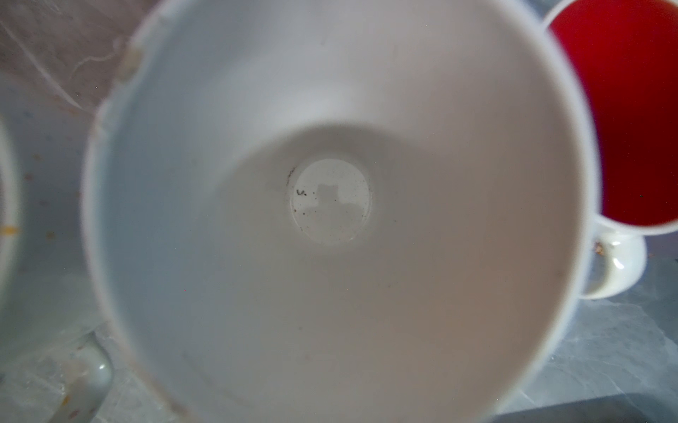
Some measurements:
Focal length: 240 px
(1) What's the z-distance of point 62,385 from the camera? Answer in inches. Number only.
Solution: 5.8
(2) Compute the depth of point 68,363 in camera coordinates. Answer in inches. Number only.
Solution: 3.5
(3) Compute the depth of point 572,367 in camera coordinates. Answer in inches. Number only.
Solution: 6.5
